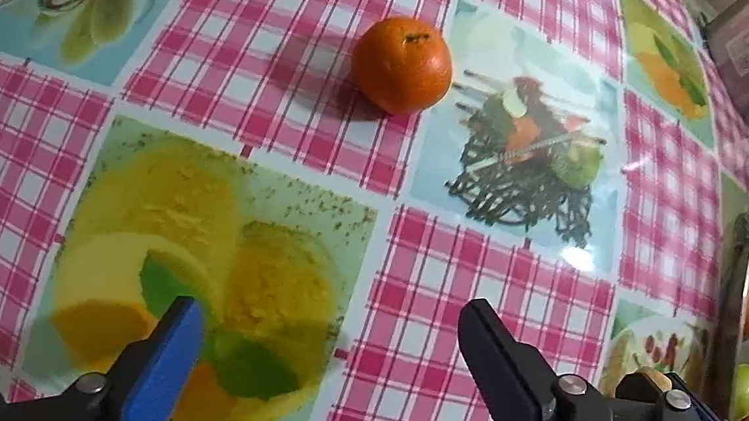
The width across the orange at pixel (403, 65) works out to 3.9 cm.
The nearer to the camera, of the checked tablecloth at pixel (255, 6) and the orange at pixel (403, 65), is the orange.
